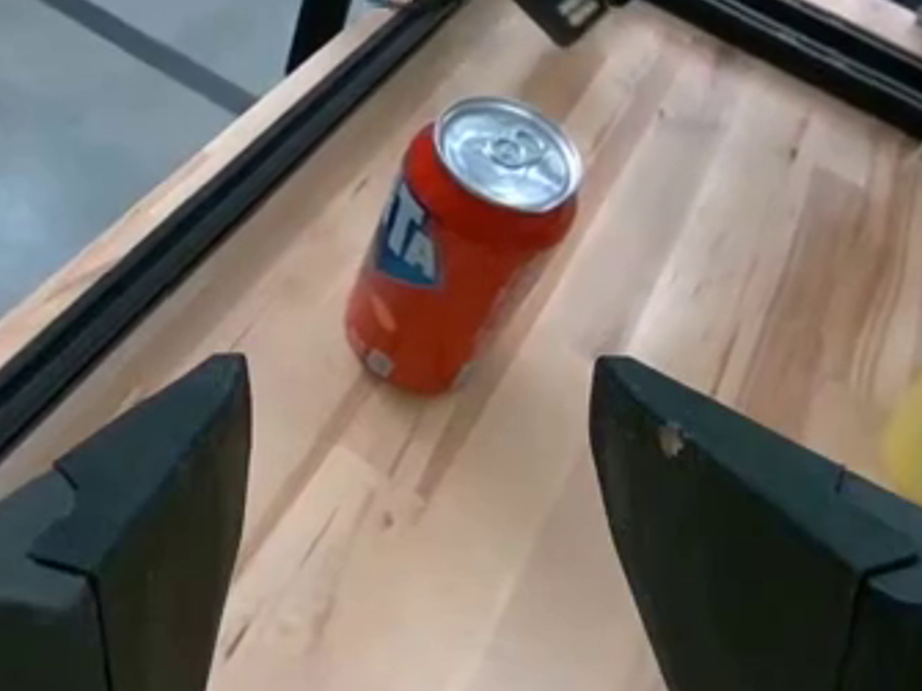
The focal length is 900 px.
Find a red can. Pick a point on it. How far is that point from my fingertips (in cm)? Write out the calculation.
Where the fingertips would meet: pixel (432, 403), depth ≈ 11.0 cm
Red can: pixel (461, 246), depth ≈ 30.9 cm
Ahead = object depth - fingertip depth = 30.9 - 11.0 = 19.9 cm
Right of the fingertips ≈ 2.8 cm
Down from the fingertips ≈ -1.9 cm
Total distance = √(ahead² + right² + down²) = √(19.9² + 2.8² + (-1.9)²) = 20.2 cm
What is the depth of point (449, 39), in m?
0.563
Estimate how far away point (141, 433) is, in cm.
8.1
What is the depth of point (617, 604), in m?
0.345
